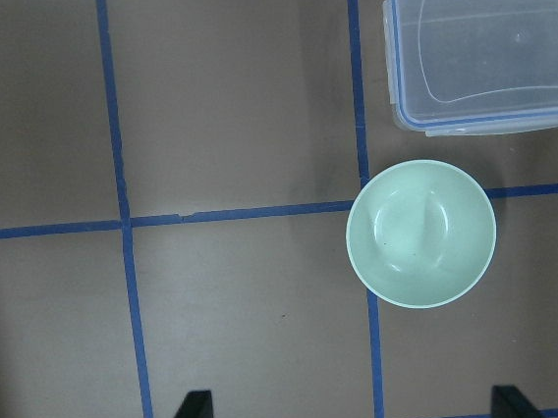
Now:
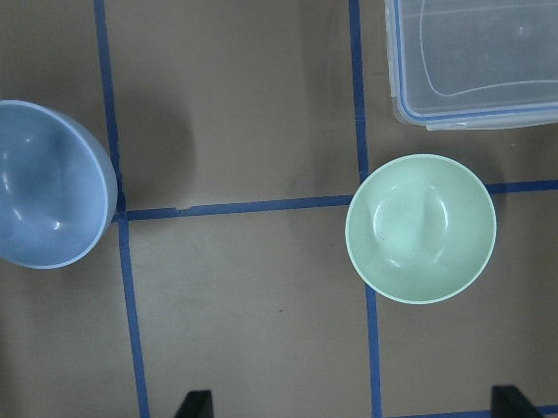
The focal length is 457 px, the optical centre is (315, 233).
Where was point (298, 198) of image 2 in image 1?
[299, 204]
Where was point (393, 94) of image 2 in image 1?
[392, 101]
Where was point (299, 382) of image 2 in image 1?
[301, 386]
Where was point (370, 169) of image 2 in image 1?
[371, 174]
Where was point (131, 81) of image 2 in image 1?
[134, 90]
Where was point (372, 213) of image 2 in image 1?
[373, 218]
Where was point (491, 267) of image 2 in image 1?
[492, 271]
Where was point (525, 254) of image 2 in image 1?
[525, 258]
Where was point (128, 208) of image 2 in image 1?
[131, 215]
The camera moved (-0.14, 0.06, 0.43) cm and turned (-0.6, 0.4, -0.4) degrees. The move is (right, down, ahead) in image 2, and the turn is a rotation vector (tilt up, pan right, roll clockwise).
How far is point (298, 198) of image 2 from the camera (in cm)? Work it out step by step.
Same point in image 1: (299, 204)
Lens distortion: small
Without the rotation = (299, 204) rotated by (0.6, -0.4, 0.4) degrees = (296, 199)
Parallax in x = 296 - 298 = -2 px, too small to triangulate
Estimated depth: about 45.9 cm
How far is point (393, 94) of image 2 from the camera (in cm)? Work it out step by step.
Same point in image 1: (392, 101)
Lens distortion: small
Without the rotation = (392, 101) rotated by (0.6, -0.4, 0.4) degrees = (390, 96)
Parallax in x = 390 - 393 = -3 px, too small to triangulate
Estimated depth: about 38.0 cm
